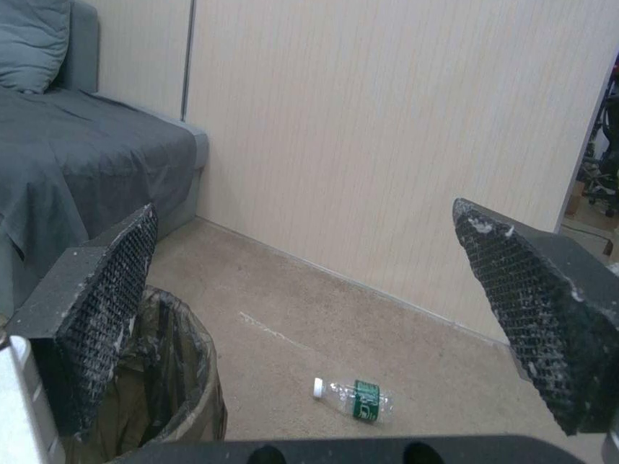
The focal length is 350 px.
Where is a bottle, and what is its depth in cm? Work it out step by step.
Position in the image: (360, 400)
Edges: (314, 388), (391, 407)
Size in pixels = √((391 − 314)² + (407 − 388)²) = 79 px
Physical size ≈ 19.6 cm
Distance = focal length × physical size / size in pixels = 350 × 19.6 / 79 = 86.8 cm
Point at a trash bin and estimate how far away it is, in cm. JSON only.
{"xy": [163, 396], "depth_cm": 53.0}
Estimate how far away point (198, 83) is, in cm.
141.3
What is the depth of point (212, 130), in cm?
143.1
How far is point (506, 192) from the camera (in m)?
1.11
